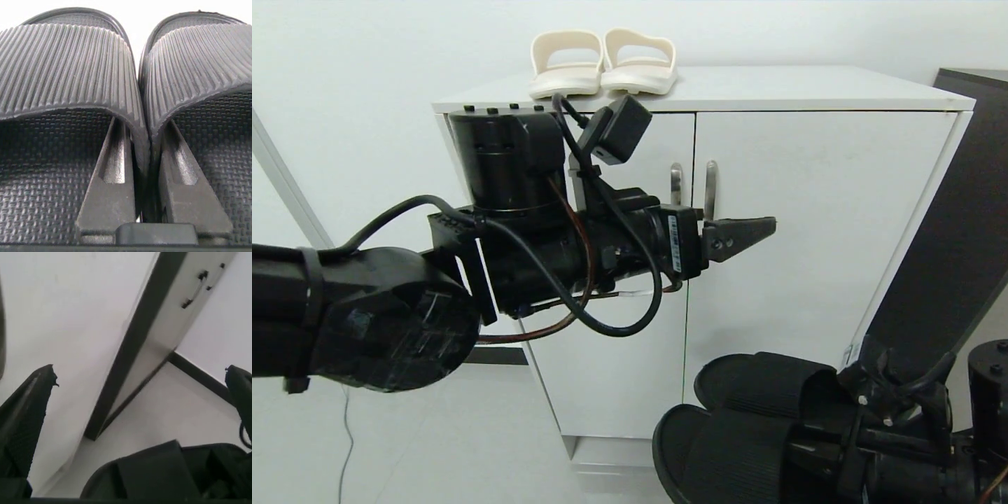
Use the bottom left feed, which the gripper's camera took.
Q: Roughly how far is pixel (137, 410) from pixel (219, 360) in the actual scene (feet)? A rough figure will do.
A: 2 ft
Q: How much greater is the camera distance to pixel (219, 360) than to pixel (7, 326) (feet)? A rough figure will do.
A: 4 ft
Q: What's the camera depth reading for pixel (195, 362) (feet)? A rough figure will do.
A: 5 ft
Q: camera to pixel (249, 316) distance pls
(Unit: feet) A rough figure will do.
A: 4 ft
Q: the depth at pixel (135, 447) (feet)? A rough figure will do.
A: 3 ft
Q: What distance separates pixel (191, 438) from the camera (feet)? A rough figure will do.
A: 4 ft
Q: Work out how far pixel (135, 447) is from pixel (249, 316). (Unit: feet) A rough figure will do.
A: 3 ft
